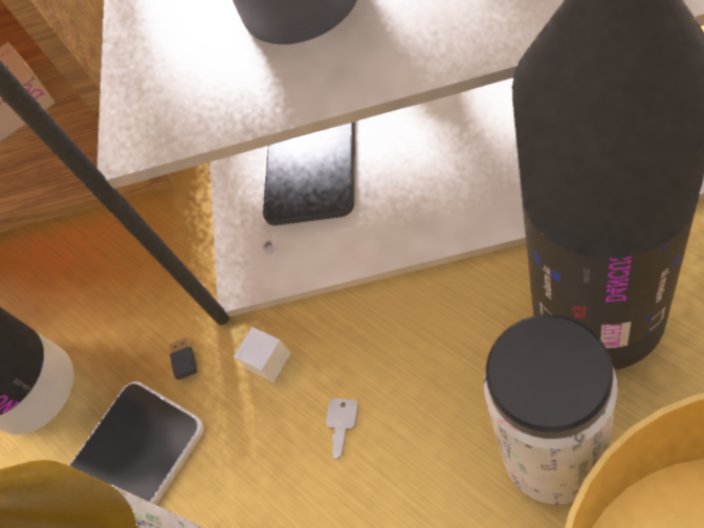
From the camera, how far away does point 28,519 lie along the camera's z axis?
31.5cm

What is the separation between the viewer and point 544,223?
14.93 inches

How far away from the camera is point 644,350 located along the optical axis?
490mm

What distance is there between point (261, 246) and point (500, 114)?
0.718 feet

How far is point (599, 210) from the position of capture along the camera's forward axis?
0.340 m

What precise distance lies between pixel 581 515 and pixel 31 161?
569mm

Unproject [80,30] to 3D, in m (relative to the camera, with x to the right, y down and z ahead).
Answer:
(-0.198, -0.170, 0.561)

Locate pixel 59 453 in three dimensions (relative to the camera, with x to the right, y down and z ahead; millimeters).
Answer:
(-219, 141, 576)

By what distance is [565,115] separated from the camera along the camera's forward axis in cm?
30.9

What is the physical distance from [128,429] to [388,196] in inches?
10.32

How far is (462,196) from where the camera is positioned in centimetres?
58.8

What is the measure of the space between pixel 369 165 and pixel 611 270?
27.8 cm

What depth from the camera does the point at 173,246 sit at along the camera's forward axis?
2.113 ft

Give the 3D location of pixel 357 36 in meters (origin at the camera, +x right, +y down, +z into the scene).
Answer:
(0.003, -0.132, 0.446)

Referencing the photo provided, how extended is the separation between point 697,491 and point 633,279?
0.501ft

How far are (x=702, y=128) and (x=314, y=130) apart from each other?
0.666ft

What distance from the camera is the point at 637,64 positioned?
286 mm

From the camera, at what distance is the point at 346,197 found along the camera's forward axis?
0.604 m
